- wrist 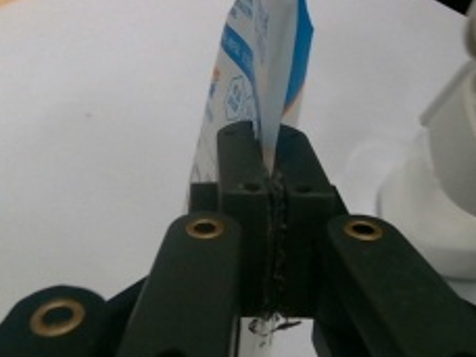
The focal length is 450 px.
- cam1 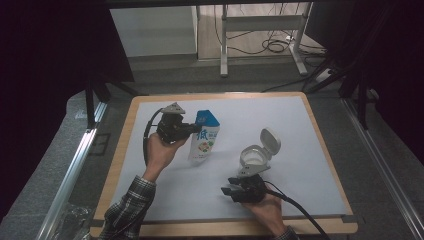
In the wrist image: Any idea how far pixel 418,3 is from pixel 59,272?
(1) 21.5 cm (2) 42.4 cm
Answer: 2
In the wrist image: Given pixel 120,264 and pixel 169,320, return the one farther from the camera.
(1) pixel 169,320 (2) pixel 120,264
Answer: 2
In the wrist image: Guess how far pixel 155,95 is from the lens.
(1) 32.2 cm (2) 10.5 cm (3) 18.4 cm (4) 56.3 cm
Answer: 1
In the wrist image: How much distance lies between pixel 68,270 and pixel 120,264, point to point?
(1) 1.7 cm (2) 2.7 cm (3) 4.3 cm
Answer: 2
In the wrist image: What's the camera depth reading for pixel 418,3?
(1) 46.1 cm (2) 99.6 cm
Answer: 1
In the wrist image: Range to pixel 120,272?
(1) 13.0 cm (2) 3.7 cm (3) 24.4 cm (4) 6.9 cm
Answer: 3
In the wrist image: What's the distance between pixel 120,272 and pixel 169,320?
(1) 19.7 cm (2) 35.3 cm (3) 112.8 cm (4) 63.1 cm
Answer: 1
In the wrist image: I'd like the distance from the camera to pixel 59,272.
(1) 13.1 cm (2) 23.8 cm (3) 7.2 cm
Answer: 2
